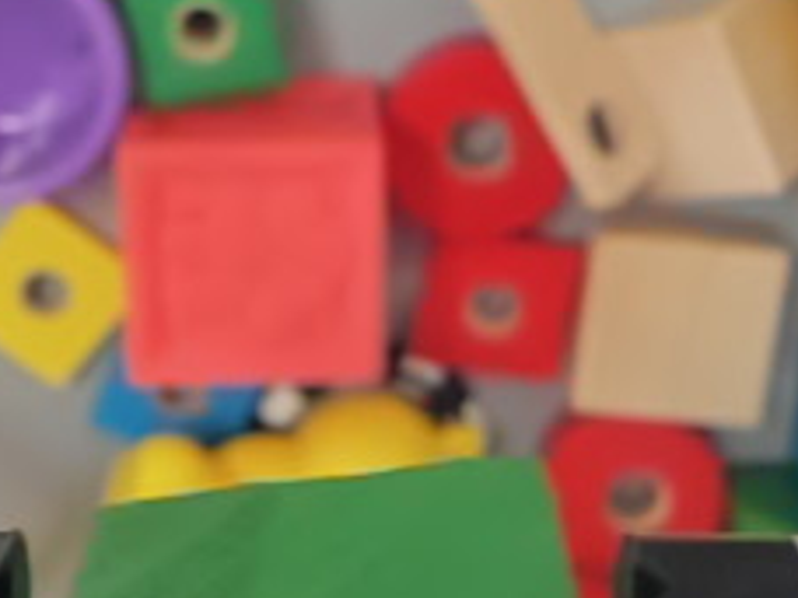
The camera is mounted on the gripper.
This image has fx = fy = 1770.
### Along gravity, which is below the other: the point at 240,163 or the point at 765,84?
The point at 765,84 is lower.

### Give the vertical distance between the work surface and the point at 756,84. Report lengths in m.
It's 0.022 m up.

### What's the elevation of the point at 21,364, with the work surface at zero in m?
Its height is 0.000 m.

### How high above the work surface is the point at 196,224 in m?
Its height is 0.050 m.

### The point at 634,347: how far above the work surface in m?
Its height is 0.017 m.

